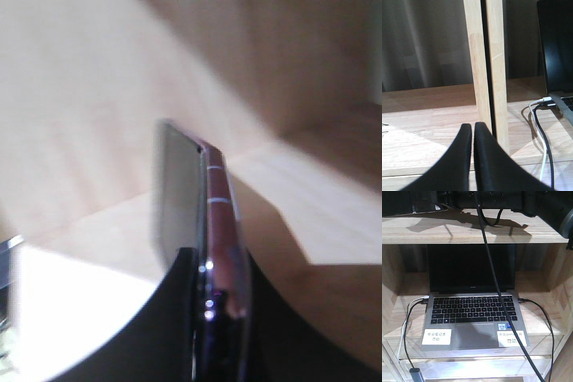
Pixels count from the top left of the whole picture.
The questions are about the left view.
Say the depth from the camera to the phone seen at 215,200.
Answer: 0.119 metres
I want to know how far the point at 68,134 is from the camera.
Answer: 0.254 metres
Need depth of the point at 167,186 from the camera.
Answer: 0.239 metres
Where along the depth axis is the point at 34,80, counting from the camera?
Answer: 0.234 metres
